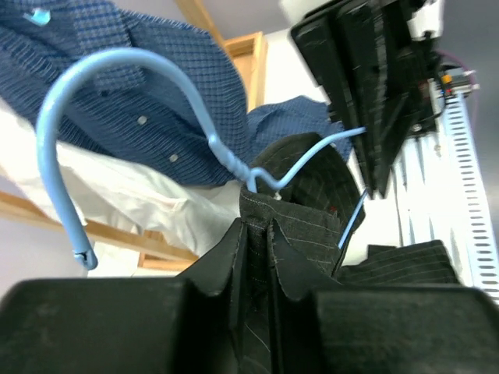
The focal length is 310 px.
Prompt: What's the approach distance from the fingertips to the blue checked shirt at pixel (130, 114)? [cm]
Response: about 32.2 cm

